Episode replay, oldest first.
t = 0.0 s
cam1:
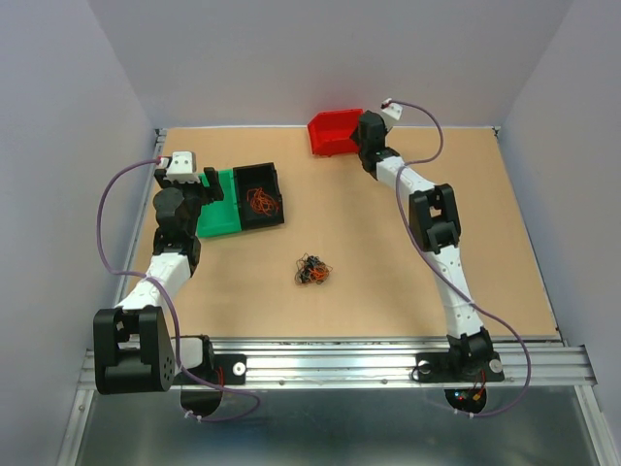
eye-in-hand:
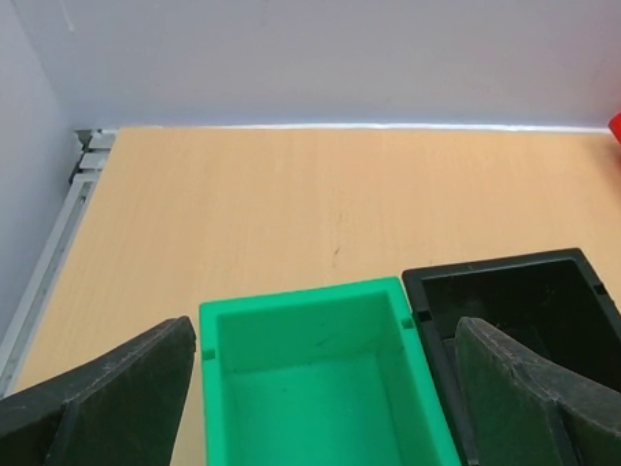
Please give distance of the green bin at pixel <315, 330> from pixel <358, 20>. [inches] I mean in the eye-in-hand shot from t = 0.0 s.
11.0 in.
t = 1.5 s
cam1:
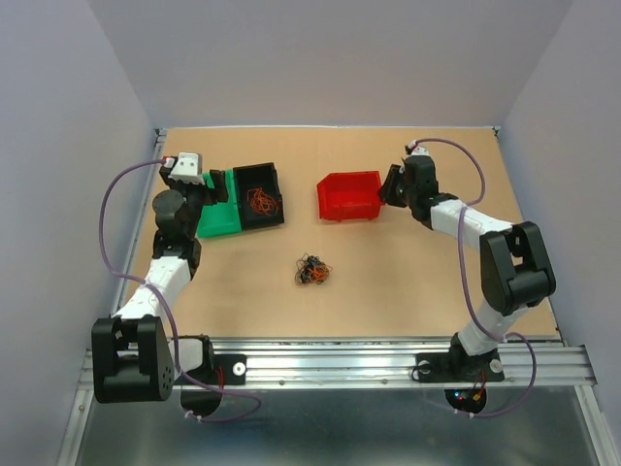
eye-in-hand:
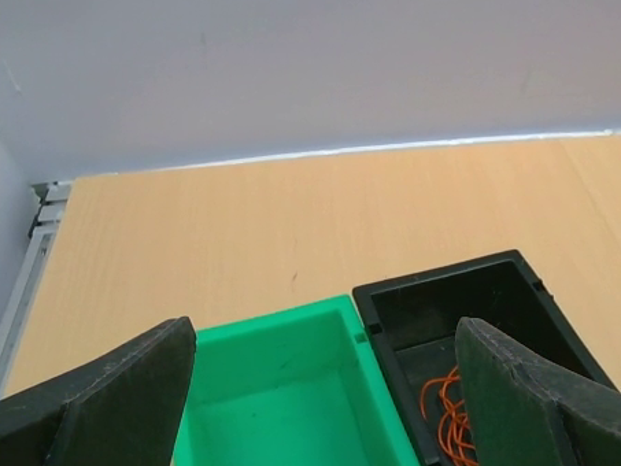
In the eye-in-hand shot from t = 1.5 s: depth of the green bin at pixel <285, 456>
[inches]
13.6 in.
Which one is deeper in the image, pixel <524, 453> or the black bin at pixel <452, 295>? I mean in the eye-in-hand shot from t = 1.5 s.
The black bin at pixel <452, 295>.
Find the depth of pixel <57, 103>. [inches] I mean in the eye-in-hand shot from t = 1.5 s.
20.3 in.
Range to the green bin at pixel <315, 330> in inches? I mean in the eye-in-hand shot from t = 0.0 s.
13.1 in.
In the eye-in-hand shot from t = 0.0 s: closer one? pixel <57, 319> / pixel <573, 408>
Pixel <573, 408>.
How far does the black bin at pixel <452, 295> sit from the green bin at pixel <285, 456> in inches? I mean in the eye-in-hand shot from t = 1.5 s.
6.0 in.
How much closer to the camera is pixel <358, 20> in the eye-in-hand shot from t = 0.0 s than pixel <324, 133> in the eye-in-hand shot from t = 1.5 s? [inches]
3.5 in.
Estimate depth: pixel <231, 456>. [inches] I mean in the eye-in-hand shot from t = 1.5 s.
13.7 in.
